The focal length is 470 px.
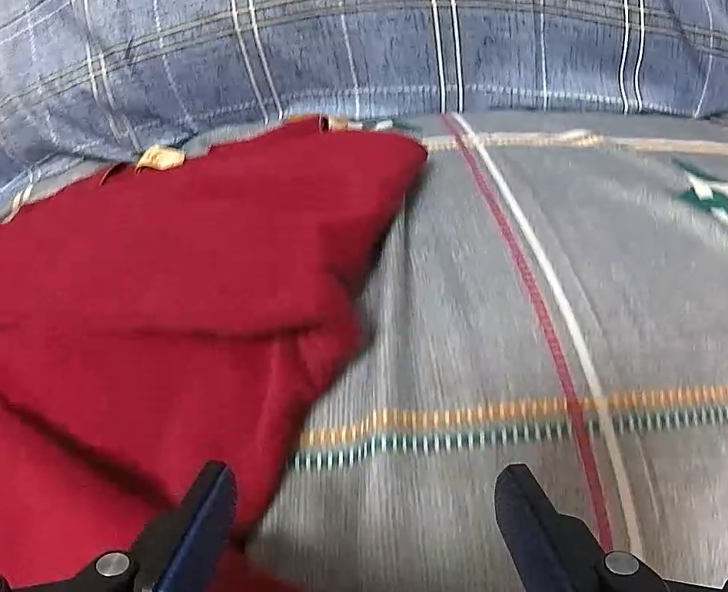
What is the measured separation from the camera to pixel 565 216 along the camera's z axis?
0.232 metres

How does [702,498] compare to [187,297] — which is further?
[187,297]

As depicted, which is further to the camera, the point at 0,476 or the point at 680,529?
the point at 0,476

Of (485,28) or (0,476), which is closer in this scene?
(0,476)

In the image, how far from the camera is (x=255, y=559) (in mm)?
143

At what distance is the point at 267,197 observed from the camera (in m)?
0.242

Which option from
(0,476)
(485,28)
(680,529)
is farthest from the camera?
(485,28)

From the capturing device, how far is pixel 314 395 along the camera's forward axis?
0.180 m

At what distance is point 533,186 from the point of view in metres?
0.256

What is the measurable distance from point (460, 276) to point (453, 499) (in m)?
0.103

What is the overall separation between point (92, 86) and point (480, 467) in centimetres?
45.3

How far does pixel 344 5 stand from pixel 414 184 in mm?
179

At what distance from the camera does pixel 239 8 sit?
13.13 inches

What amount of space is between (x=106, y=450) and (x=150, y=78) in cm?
34.1

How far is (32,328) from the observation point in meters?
0.220

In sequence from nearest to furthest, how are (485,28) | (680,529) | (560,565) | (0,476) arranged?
(560,565) < (680,529) < (0,476) < (485,28)

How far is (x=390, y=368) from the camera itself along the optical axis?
18.6cm

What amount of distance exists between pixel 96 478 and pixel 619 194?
290 millimetres

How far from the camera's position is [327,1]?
32.8 centimetres

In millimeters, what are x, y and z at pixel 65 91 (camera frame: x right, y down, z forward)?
(-290, -209, 370)

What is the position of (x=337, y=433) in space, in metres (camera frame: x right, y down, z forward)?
(-0.010, 0.051, 0.171)

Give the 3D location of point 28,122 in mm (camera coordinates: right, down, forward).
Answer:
(-349, -192, 384)

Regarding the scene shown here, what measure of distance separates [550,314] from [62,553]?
21.1 centimetres
